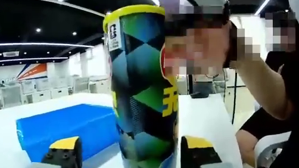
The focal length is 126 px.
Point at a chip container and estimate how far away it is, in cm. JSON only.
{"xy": [142, 100], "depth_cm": 9.7}
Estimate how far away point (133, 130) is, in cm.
10.0
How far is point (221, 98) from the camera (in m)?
0.461
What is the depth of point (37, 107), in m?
0.649
